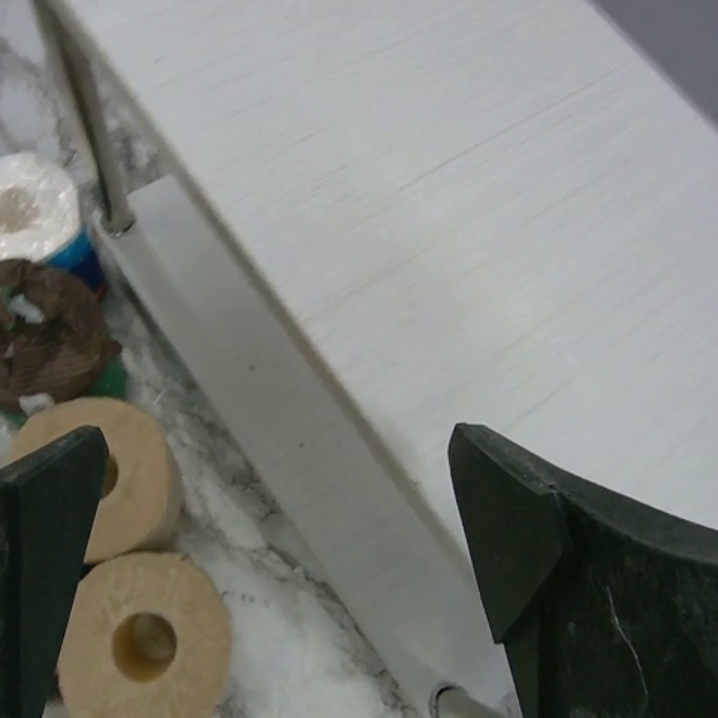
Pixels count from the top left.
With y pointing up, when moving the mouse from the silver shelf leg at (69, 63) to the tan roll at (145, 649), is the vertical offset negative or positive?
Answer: negative
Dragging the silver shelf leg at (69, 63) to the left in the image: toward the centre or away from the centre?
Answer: away from the centre
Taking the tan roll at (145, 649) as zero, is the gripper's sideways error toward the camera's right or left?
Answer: right
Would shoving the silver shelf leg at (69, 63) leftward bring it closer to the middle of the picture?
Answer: no
